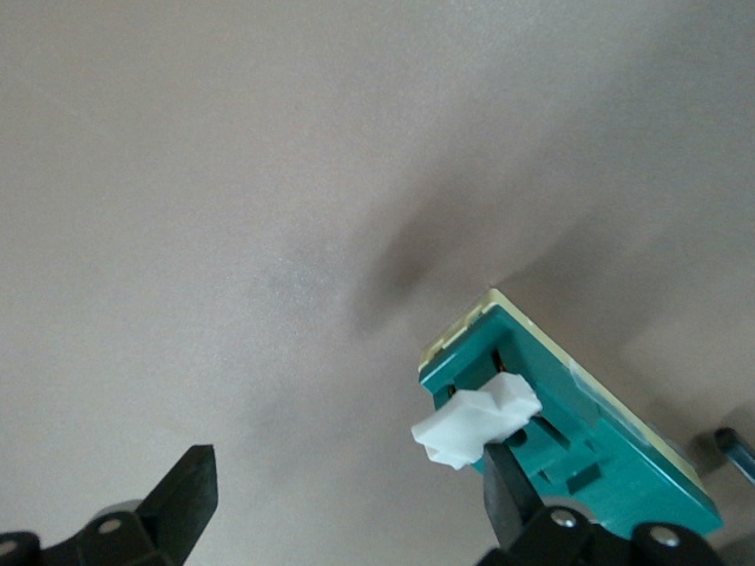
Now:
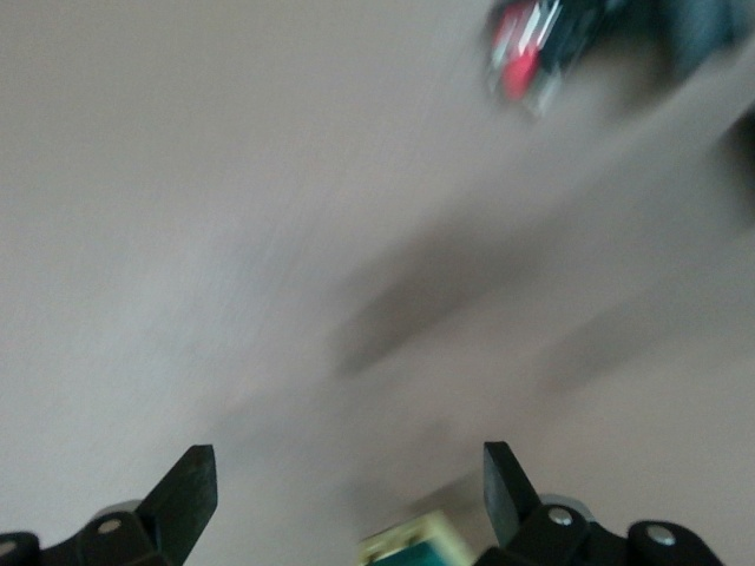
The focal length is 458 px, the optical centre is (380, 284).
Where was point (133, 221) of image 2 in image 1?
[106, 40]
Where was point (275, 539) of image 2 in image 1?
[330, 377]
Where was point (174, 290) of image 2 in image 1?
[163, 109]
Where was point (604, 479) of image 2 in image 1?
[682, 194]
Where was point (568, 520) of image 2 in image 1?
on the gripper
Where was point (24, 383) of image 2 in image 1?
[53, 268]
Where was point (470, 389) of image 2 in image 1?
[498, 123]
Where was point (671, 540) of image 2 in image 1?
on the gripper
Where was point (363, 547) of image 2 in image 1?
[423, 358]
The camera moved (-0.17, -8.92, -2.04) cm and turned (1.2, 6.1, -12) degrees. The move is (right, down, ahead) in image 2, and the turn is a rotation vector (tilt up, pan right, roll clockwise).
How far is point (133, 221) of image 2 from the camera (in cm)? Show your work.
Same point in image 1: (106, 40)
Lens distortion: small
With the camera's turn undone = (106, 40) rotated by (-1.2, -6.1, 12) degrees = (100, -23)
Shift in y = -23 - 221 = -244 px
Pixels from centre = -23 - 284 = -307 px
Depth = (focal length * move down - pixels from centre * move ahead) / shift = (458 * (-8.92) - (-307) * (-2.04)) / (-244) = (-4085.36 - 626.28) / (-244) = -4711.64 / (-244) = 19.3 cm
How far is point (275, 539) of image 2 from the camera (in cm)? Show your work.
Same point in image 1: (330, 377)
Lens distortion: small
With the camera's turn undone = (330, 377) rotated by (-1.2, -6.1, 12) degrees = (260, 371)
Shift in y = 371 - 539 = -168 px
Pixels from centre = 371 - 284 = 87 px
Depth = (focal length * move down - pixels from centre * move ahead) / shift = (458 * (-8.92) - 87 * (-2.04)) / (-168) = (-4085.36 - (-177.48)) / (-168) = -3907.88 / (-168) = 23.3 cm
